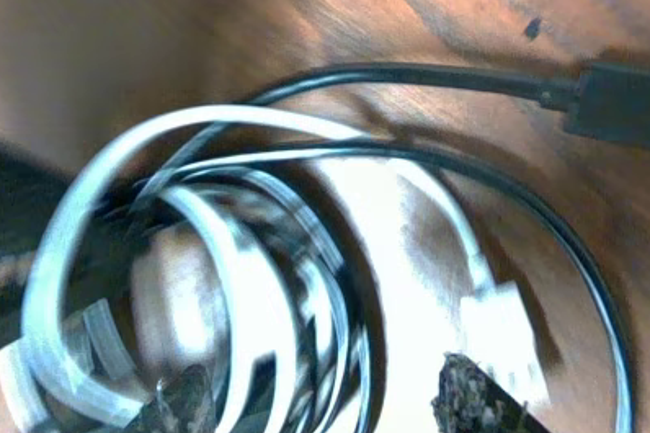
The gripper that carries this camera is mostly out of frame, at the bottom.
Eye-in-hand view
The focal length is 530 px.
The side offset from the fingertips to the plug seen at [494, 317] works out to 4.3 cm to the right.
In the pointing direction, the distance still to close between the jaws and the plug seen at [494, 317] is 3.4 cm.
